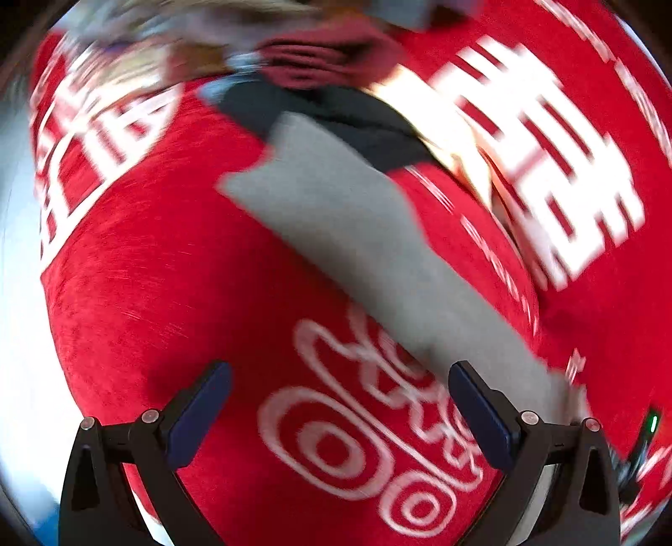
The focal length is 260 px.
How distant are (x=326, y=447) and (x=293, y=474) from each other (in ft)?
0.072

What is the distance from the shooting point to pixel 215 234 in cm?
13.1

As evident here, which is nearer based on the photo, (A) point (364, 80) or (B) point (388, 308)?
(B) point (388, 308)

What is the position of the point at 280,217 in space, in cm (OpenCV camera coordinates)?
(-3.3, -4.0, 14.5)

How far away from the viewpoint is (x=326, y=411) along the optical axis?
0.393ft

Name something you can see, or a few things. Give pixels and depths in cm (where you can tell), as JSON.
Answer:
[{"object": "dark garment", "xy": [336, 114]}, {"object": "red sofa cover", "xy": [167, 272], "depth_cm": 11.5}]

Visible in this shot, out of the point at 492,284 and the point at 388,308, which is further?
the point at 492,284

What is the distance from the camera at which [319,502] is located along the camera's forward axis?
0.098m

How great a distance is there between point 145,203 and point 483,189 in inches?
14.22

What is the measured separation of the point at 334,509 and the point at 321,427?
50 mm

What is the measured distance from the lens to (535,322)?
0.264 meters

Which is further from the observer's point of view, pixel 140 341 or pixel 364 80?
pixel 364 80

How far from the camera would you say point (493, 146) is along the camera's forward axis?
248 mm

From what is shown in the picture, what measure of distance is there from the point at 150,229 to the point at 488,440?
0.187 m

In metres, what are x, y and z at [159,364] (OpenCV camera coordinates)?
(-0.085, 0.038, 0.098)

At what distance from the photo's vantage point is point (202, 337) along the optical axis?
0.111 meters

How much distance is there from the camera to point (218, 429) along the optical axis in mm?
98

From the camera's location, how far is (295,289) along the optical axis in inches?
5.39
